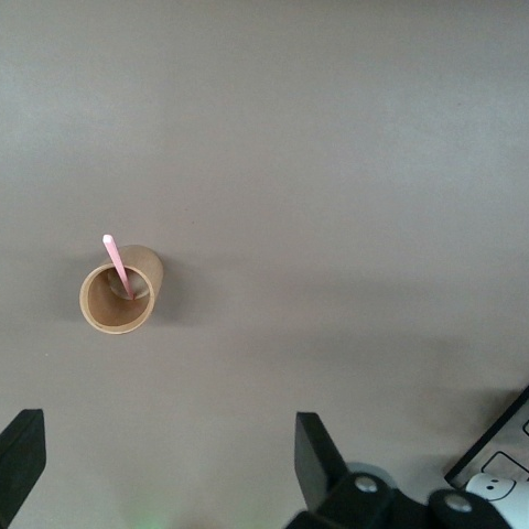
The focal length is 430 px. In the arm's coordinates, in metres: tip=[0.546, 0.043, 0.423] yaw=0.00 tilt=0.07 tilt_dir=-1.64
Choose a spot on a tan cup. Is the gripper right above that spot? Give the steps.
Tan cup: pixel (115, 314)
Going straight down, the gripper lands at: (192, 253)
Gap right in the picture: about -0.093 m
Gap up in the picture: about -0.061 m
Picture right, in the arm's axes = (cos(yaw), sin(yaw)) = (cos(0.00), sin(0.00)) = (1.000, 0.000)
Picture up, in the arm's axes = (-sin(yaw), cos(yaw)) = (0.000, 1.000)
Move = gap right * picture right + gap up * picture up = -0.093 * (1.000, 0.000) + (-0.061) * (0.000, 1.000) = (-0.093, -0.061) m
New position = tip + move = (0.546, 0.043) + (-0.093, -0.061) = (0.453, -0.018) m
Length of the move = sqrt((-0.093)^2 + (-0.061)^2) = 0.111 m
Lined up (within 0.02 m)? 0.111 >= 0.02, so no
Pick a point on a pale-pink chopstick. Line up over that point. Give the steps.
Pale-pink chopstick: pixel (119, 267)
Going straight down, the gripper lands at: (192, 253)
Gap right in the picture: about -0.073 m
Gap up in the picture: about 0.008 m (measured parallel to the ground, though from here the point appears below the landing spot)
Picture right, in the arm's axes = (cos(yaw), sin(yaw)) = (cos(0.00), sin(0.00)) = (1.000, 0.000)
Picture up, in the arm's axes = (-sin(yaw), cos(yaw)) = (0.000, 1.000)
Move = gap right * picture right + gap up * picture up = -0.073 * (1.000, 0.000) + 0.008 * (0.000, 1.000) = (-0.073, 0.008) m
New position = tip + move = (0.546, 0.043) + (-0.073, 0.008) = (0.473, 0.051) m
Length of the move = sqrt((-0.073)^2 + 0.008^2) = 0.073 m
Already lined up (within 0.02 m)? 0.073 >= 0.02, so no
